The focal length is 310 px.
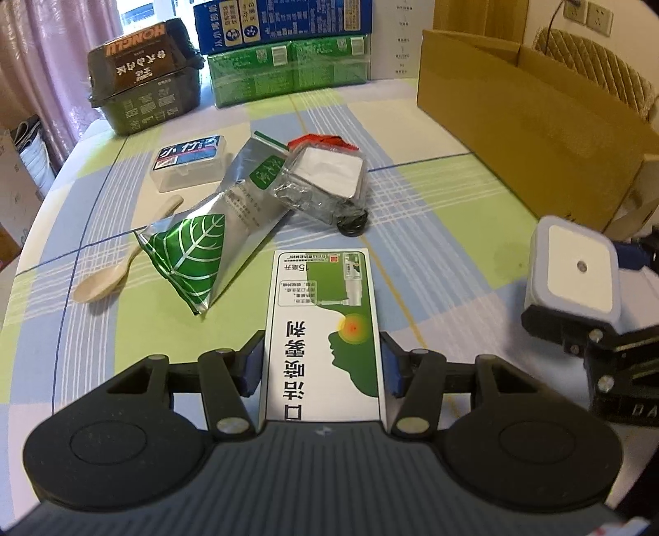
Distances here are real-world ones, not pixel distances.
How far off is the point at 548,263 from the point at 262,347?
0.152 m

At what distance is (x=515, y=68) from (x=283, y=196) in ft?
0.823

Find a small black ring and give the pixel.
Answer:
[352,224]

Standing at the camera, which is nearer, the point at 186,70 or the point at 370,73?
the point at 186,70

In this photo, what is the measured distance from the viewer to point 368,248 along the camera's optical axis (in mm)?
241

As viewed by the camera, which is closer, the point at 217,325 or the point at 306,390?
the point at 306,390

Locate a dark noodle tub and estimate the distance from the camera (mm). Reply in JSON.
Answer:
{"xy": [144, 78], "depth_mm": 338}

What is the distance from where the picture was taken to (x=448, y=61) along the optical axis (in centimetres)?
29.5

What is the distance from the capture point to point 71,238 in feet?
0.876

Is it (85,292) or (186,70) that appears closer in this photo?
(85,292)

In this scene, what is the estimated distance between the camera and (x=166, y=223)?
21.2cm

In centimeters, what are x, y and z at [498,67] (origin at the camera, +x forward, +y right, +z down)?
(22.5, 17.5, -19.6)

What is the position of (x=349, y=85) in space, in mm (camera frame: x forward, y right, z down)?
(464, 45, -304)

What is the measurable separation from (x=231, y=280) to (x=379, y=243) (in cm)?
12.0

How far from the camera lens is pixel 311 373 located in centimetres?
12.5

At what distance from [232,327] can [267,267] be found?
0.056 meters

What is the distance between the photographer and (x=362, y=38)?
0.400m

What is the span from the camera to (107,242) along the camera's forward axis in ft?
0.849

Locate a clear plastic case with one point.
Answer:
(190, 161)

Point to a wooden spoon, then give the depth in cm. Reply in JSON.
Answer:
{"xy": [123, 268], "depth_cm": 23.2}

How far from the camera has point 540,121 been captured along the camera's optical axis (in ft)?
0.673
